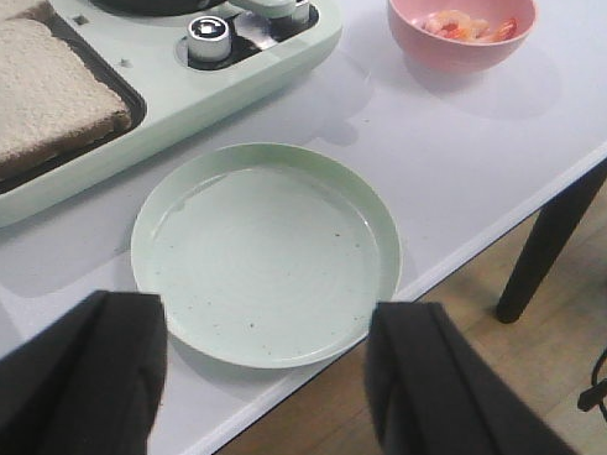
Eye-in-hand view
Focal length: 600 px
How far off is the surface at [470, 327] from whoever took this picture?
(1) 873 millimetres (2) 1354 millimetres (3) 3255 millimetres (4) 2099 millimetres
(2) 1354 millimetres
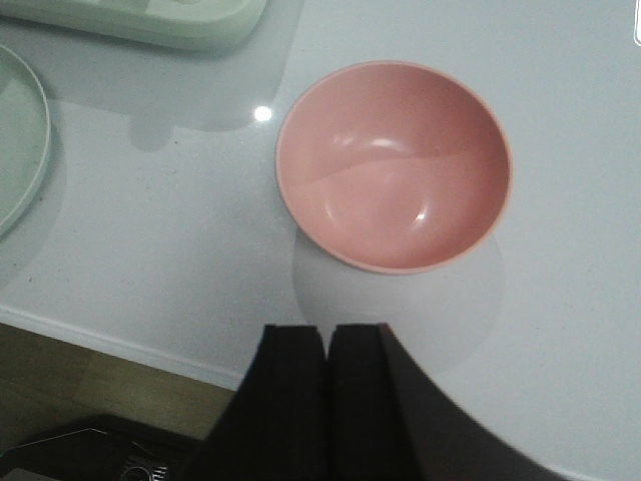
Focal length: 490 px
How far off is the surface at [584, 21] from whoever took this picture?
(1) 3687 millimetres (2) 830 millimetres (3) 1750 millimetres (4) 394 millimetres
(4) 394 millimetres
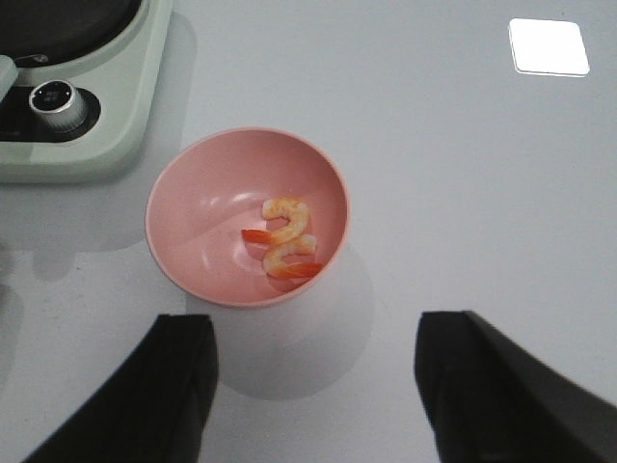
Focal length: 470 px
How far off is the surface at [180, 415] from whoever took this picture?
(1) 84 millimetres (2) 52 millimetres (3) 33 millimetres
(1) 84 millimetres
